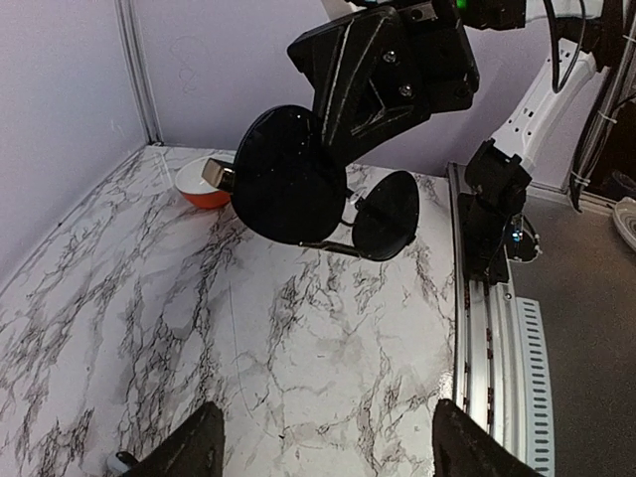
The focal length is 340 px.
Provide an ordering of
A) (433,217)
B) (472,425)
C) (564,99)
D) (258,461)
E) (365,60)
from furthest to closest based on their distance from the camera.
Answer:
(433,217)
(564,99)
(258,461)
(365,60)
(472,425)

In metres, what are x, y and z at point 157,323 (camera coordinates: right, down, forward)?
(-0.210, 0.098, 0.380)

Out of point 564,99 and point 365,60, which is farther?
point 564,99

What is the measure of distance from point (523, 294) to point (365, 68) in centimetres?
41.3

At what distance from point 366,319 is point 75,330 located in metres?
0.39

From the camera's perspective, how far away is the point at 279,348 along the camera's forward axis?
36.4cm

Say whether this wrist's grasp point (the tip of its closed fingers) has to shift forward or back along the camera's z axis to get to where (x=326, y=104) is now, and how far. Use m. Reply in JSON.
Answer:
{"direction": "forward", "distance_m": 0.039}

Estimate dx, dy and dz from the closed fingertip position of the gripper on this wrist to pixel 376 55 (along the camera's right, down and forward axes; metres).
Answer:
(0.022, -0.138, 0.039)

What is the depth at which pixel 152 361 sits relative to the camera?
343 mm

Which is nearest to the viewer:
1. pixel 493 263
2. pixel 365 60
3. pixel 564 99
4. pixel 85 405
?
pixel 365 60

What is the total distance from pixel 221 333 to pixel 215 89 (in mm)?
552

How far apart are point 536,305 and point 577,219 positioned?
288 millimetres

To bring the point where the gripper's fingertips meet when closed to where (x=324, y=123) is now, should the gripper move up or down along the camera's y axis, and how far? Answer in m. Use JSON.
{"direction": "up", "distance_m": 0.102}

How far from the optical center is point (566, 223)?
0.53 metres

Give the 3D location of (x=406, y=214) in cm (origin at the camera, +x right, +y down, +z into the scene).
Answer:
(4.8, -1.8, 19.2)

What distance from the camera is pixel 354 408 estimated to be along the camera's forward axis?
313mm

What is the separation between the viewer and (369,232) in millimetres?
177

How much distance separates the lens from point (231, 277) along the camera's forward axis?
17.14 inches

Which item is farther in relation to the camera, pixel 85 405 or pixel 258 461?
pixel 85 405

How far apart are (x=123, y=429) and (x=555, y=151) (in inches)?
33.30

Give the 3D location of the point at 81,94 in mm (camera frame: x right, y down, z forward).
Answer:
(-506, -315, 527)

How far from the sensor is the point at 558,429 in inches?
10.87

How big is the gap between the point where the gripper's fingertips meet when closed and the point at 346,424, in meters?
0.24

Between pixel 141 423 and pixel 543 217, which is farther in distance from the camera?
pixel 543 217

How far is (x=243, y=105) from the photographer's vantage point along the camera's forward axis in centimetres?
68.2

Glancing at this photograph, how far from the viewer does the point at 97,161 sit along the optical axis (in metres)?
0.62

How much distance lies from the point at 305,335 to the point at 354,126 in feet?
0.93
